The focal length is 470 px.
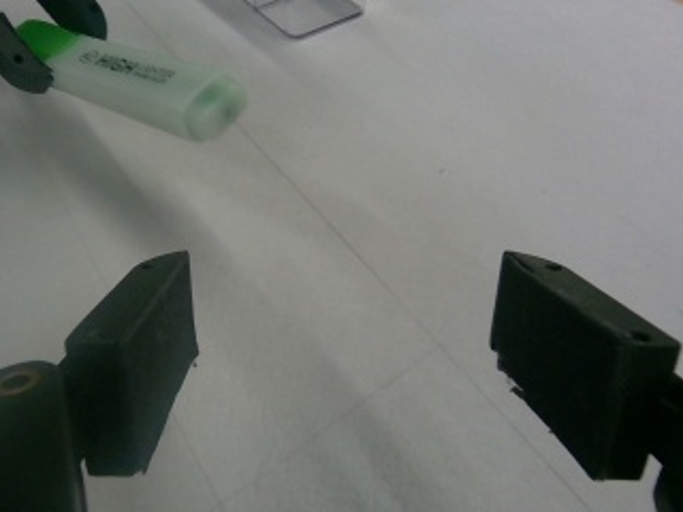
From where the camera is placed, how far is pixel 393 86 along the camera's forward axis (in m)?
0.26

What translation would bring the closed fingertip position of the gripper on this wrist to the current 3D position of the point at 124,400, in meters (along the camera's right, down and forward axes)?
(-0.031, 0.015, -0.047)

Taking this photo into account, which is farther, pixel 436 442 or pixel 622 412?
pixel 436 442

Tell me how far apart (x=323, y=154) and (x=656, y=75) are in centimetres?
20.3

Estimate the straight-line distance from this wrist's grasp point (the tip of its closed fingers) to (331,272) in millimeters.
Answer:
77

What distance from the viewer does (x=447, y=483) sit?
0.15 m

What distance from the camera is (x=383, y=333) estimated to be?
0.18 meters

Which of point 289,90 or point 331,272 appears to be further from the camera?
point 289,90

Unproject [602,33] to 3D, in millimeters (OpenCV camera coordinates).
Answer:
(162, -139, 302)

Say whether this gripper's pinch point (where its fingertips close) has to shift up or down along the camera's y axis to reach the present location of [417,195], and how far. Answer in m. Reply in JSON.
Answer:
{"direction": "up", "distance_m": 0.034}

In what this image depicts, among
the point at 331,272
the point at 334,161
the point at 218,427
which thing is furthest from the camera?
the point at 334,161

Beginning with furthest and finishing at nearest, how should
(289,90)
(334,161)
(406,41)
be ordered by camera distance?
(406,41), (289,90), (334,161)

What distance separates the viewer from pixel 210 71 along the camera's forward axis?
145 millimetres

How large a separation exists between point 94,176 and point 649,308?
24.5cm

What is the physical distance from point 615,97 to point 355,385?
0.22 meters

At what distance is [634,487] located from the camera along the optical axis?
148 mm

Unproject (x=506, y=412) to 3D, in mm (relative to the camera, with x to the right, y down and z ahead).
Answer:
(56, 54, 164)

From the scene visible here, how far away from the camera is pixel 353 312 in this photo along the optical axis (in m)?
0.18

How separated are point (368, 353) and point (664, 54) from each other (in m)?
0.27

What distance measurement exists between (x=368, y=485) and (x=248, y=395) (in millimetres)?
49

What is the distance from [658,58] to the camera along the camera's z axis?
0.29 m

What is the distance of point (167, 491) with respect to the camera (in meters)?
0.14

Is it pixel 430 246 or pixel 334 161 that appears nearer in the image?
pixel 430 246

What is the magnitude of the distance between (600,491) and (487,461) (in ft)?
0.12

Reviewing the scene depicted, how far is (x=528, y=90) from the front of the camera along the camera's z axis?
265 mm

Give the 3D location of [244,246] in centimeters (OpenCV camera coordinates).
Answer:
(-4.1, -0.4, 19.4)

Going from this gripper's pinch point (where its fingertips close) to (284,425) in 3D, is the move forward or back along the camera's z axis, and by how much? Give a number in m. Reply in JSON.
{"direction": "forward", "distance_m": 0.043}
